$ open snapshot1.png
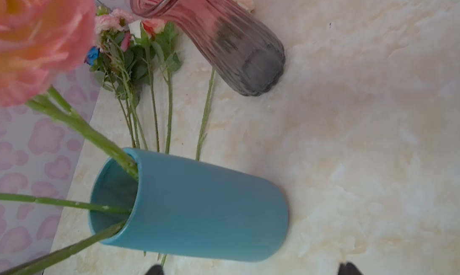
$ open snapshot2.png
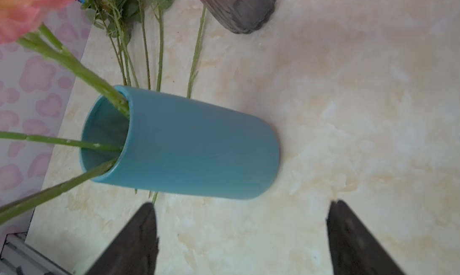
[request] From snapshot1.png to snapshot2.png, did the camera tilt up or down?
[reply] Down
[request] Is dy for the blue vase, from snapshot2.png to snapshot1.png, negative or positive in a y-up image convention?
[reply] Negative
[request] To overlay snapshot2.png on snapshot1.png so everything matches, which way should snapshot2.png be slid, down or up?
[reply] Down
